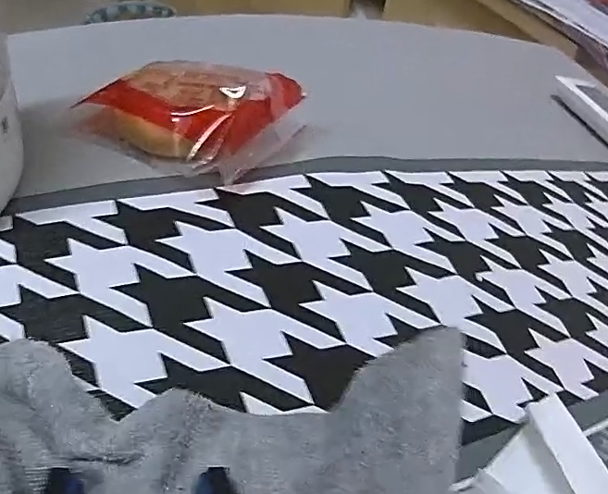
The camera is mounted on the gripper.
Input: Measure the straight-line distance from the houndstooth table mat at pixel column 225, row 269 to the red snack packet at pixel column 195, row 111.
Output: 6.1 cm
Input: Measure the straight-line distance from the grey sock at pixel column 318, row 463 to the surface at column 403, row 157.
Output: 15.1 cm
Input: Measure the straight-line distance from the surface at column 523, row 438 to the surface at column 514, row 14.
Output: 56.0 cm
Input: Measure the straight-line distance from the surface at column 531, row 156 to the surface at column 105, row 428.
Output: 24.2 cm
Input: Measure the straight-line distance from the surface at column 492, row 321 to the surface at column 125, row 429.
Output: 12.1 cm
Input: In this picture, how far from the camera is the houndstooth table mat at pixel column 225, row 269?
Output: 16.9 cm
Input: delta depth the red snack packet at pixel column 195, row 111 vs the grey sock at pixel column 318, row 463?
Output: 7.3 cm
